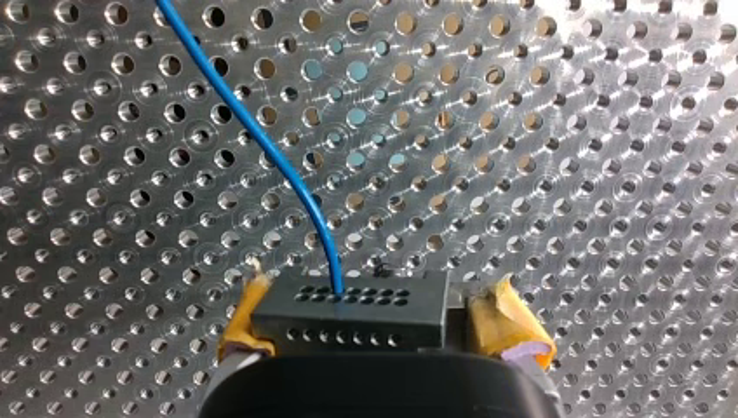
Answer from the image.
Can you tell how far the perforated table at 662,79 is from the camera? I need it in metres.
0.268 metres.
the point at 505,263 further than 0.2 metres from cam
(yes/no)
Yes.
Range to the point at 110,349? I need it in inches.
12.2 inches.
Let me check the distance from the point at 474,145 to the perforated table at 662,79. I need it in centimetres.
9.9 centimetres.
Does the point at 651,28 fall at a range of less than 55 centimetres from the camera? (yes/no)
Yes.
